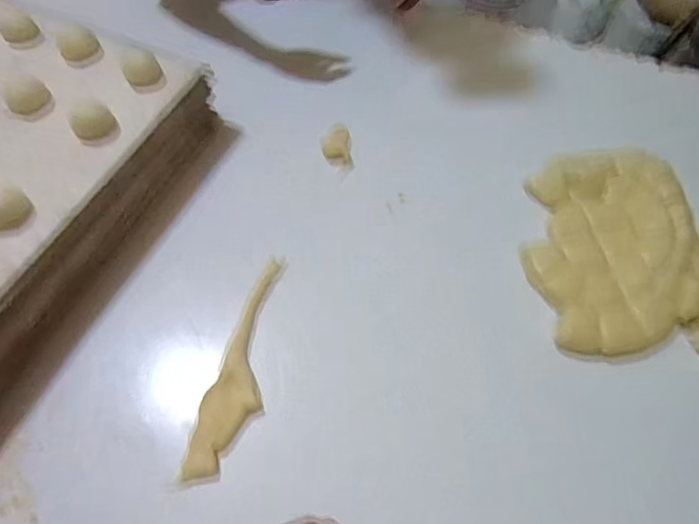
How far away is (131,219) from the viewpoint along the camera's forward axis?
0.651 m

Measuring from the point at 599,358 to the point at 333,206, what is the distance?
15.04 inches

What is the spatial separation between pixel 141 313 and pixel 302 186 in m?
0.283

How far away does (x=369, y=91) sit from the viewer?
835 mm

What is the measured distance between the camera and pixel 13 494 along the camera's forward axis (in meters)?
0.511

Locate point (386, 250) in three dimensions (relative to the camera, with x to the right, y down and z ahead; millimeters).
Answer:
(52, -17, 724)

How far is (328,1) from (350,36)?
8.7 cm

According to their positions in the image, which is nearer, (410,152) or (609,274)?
(609,274)

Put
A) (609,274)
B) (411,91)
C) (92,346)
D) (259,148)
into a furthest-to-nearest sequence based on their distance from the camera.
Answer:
(411,91) → (259,148) → (609,274) → (92,346)

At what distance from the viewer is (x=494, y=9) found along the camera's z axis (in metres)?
2.023

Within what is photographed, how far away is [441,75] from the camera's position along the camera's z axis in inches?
34.38

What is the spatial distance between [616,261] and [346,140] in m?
0.401

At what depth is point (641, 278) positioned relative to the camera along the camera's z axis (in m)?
0.651

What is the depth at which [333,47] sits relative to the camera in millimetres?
895

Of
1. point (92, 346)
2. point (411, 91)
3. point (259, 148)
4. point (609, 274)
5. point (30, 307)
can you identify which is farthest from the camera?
point (411, 91)

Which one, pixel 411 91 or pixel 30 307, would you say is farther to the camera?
pixel 411 91

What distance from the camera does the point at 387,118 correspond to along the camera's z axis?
81.4 cm

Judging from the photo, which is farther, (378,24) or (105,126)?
(378,24)

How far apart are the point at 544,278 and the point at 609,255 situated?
9.4cm

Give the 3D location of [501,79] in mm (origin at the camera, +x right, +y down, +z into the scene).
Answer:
(256, -309, 860)

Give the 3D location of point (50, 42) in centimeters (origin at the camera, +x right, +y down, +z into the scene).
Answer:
(-43.2, -31.8, 69.7)

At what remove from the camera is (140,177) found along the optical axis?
63.7 cm

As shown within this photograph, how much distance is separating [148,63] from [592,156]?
25.61 inches
